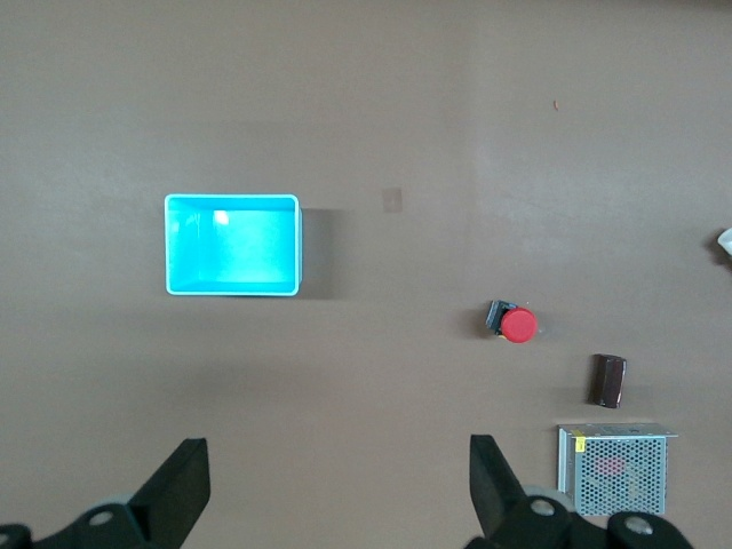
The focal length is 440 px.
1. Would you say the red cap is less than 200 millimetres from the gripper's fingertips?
No.
